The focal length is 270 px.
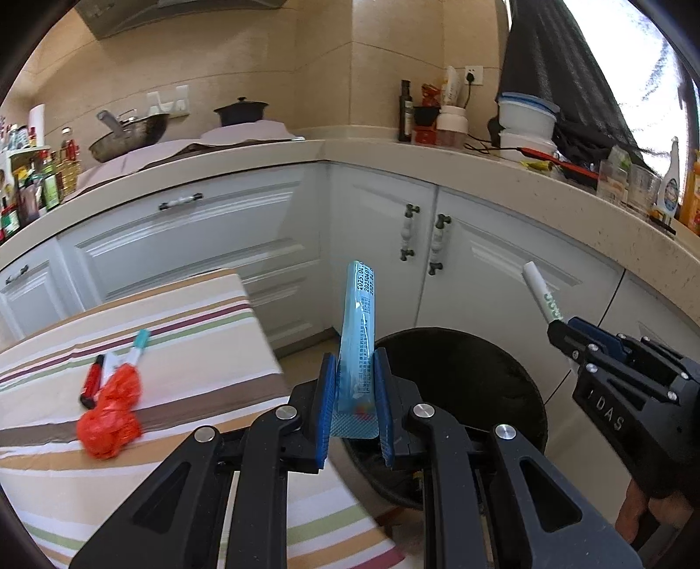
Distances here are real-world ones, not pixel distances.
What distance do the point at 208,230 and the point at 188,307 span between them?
39.1 cm

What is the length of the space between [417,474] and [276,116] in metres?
1.358

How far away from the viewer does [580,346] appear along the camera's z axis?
0.381 feet

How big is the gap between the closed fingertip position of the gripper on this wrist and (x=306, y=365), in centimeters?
91.2

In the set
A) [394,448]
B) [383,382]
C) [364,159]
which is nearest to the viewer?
[394,448]

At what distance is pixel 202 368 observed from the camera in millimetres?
231

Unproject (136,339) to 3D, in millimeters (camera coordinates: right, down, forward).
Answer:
(-260, 54, 239)

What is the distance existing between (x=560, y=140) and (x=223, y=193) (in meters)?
0.977

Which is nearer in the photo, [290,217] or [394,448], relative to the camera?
[394,448]

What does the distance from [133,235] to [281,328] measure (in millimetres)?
589

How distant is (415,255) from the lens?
542mm

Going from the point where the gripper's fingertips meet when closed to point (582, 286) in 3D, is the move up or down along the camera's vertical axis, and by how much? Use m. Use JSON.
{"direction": "up", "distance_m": 0.046}

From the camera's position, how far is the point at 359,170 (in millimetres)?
608

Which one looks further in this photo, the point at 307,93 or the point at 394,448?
the point at 307,93

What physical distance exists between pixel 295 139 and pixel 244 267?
1.314ft

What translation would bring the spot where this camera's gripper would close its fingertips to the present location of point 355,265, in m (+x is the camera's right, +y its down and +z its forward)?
(0.001, -0.050, 0.013)

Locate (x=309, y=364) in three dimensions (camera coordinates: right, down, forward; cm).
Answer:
(-16.8, 27.1, 99.6)

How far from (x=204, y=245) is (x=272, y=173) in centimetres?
26.3

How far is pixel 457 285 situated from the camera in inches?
18.60

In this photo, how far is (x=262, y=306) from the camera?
836mm

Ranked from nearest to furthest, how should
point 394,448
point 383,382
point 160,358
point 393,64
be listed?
point 394,448
point 383,382
point 160,358
point 393,64

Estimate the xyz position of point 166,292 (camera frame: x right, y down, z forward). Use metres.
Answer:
(-0.291, -0.002, 0.342)

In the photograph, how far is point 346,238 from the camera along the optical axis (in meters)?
0.758

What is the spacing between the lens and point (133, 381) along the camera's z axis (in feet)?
0.563

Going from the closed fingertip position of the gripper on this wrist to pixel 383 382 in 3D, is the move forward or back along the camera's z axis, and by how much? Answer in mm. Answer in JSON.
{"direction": "back", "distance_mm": 36}

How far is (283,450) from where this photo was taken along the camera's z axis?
0.065 metres
